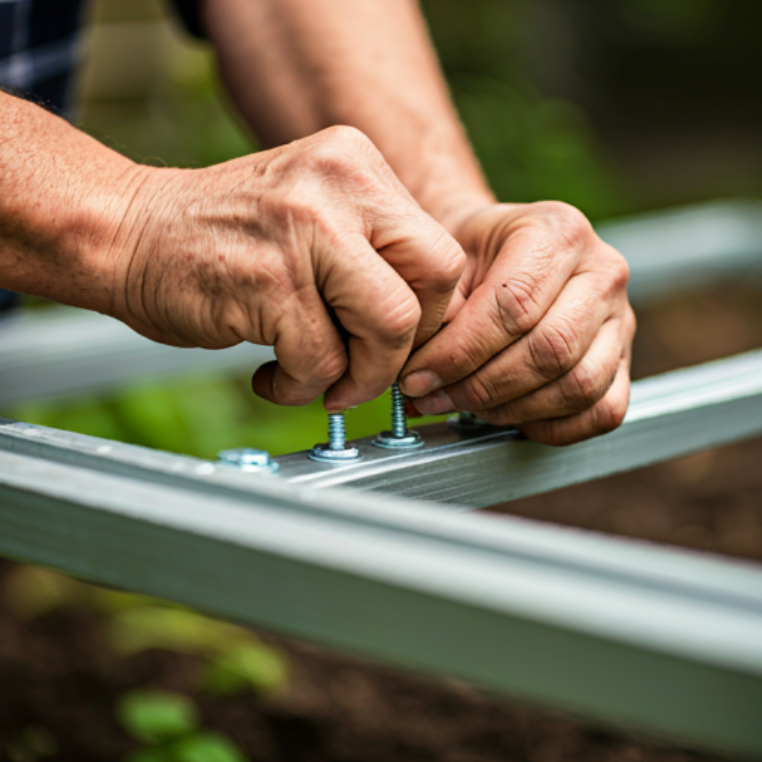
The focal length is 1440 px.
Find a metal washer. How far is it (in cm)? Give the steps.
Position in the image: (334, 454)
Opposite edges: (308, 453), (359, 454)
Apparent span = sqrt((359 - 308)^2 + (454 - 453)^2) = 51 px
True span ≈ 1.7 cm
Depth = focal length * true span / apparent span = 1440 * 1.7 / 51 = 48.0 cm
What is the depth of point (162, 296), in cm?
48.2
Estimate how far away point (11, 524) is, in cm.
41.9
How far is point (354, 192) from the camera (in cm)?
47.7
